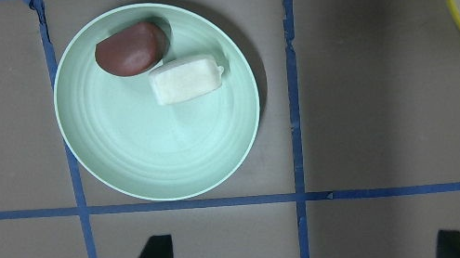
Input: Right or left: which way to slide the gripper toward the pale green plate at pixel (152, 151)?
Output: Left.
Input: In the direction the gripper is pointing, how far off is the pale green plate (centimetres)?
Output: Roughly 28.7 centimetres.
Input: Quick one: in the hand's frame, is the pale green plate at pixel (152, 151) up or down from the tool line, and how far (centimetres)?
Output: Down 3.9 centimetres.
